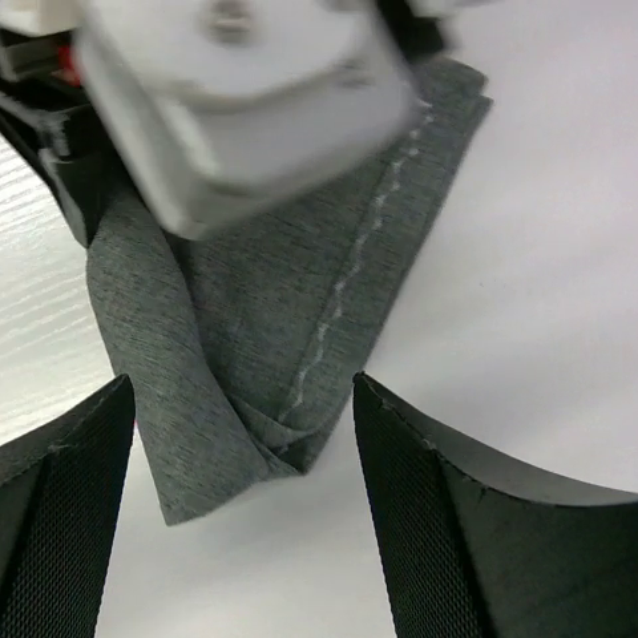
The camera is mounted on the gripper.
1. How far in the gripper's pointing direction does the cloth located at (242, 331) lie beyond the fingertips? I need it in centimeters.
about 7.2 centimeters
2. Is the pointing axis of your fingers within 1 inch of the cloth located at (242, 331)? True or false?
false
